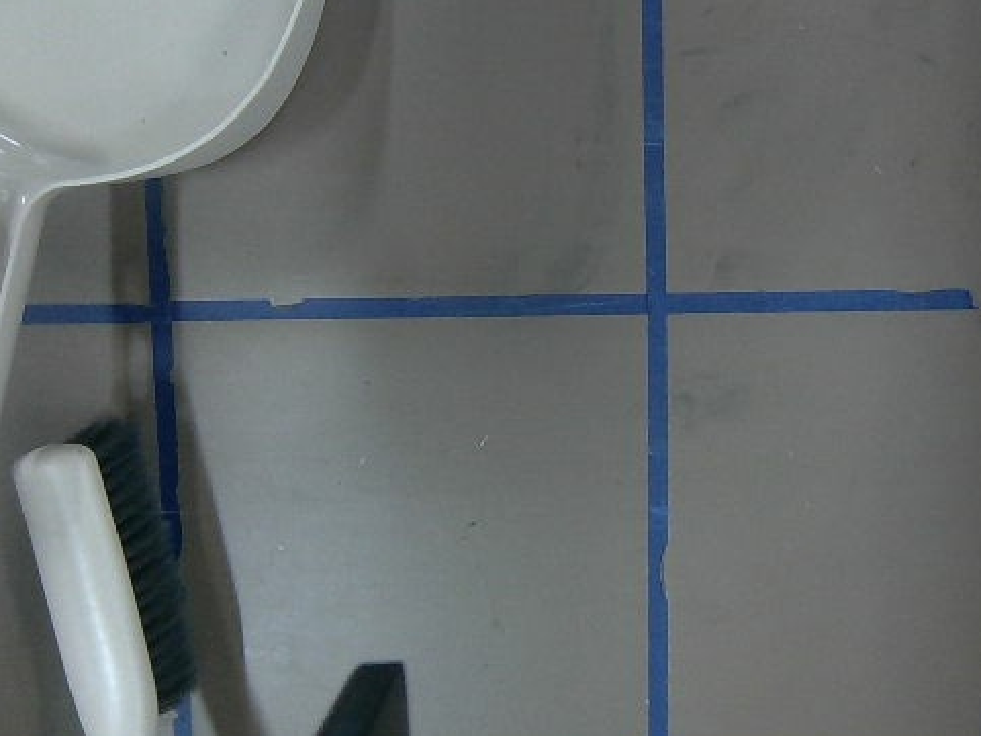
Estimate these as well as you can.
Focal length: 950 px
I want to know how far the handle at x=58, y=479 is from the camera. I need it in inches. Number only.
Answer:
16.3
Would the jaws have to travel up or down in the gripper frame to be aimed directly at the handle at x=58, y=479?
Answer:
down
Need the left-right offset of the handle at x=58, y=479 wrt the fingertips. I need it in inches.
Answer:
10.3 to the left
